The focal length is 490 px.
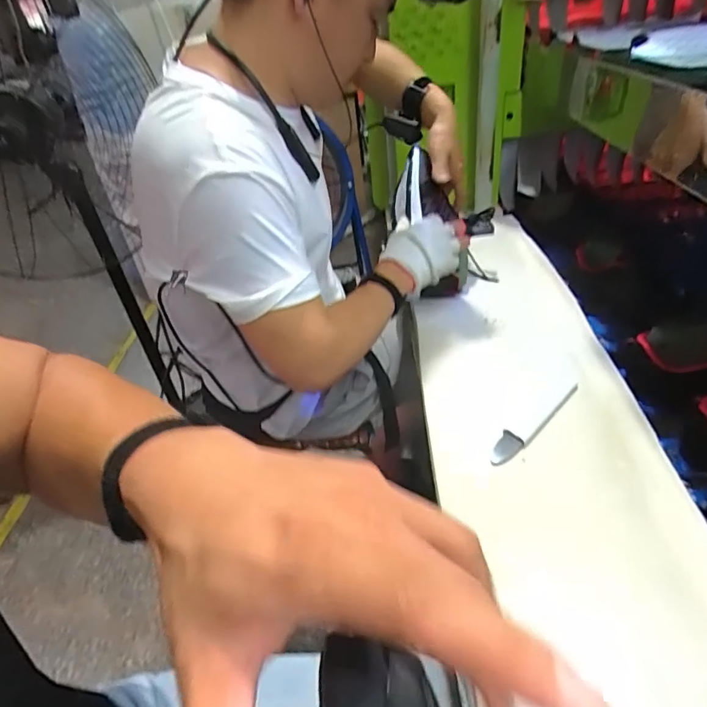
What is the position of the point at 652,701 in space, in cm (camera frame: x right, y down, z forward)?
(20.9, 24.4, 34.3)

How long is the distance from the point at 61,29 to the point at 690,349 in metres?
2.229

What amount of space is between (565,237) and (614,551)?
80.1 cm

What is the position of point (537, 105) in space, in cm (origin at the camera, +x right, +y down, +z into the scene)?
(34.3, -46.3, 91.2)

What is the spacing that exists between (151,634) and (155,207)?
1.017 m

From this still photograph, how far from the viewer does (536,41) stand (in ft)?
3.126

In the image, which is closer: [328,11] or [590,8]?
[328,11]

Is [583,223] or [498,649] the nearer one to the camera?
[498,649]

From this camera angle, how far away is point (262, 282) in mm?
527

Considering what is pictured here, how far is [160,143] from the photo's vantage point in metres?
0.532

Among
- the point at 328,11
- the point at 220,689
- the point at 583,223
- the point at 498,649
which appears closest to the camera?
the point at 498,649

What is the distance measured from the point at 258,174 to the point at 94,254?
0.909m

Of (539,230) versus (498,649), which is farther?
(539,230)

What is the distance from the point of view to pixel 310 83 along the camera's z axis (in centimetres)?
65.6

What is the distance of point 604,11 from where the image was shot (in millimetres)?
975

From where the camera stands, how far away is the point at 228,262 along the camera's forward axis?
1.703 feet

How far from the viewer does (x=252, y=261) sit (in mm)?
519

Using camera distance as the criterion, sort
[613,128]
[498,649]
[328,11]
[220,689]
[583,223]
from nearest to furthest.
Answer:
[498,649], [220,689], [328,11], [613,128], [583,223]

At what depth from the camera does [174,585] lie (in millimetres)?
185

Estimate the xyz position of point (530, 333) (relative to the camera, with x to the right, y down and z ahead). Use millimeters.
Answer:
(249, -29, 688)

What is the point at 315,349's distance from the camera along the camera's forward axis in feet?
1.829

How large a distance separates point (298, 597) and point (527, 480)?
1.318ft

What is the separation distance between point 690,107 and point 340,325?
1.797 ft
